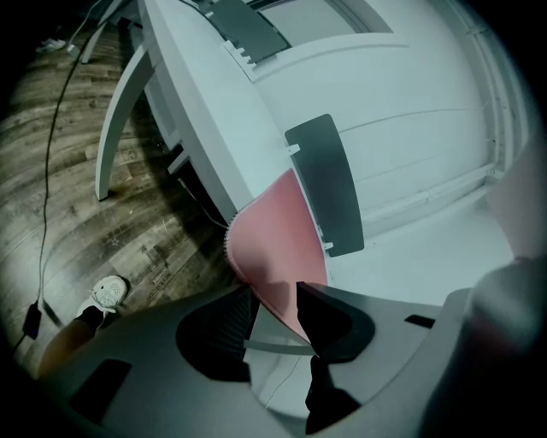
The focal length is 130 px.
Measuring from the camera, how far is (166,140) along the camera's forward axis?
0.697m

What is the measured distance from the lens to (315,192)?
67.7cm

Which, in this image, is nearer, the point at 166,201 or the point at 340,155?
the point at 340,155

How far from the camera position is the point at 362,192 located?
73.5 cm

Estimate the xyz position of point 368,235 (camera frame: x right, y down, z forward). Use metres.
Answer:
(0.689, 0.119, 0.818)

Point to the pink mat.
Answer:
(273,248)

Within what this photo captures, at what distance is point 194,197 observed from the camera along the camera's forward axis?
868 millimetres

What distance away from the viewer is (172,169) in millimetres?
714

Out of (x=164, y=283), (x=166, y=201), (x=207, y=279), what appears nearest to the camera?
(x=164, y=283)

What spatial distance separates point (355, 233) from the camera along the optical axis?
730mm

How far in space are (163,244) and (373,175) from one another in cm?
132.6

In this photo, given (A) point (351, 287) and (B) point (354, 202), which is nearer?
(B) point (354, 202)

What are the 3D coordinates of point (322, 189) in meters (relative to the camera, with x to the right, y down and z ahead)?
(0.258, -0.161, 0.659)

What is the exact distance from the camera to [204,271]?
79.8 cm

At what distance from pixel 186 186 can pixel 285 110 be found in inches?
32.39

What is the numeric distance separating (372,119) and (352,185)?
0.429m

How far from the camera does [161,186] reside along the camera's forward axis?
25.97 inches

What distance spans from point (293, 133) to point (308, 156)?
0.141 meters
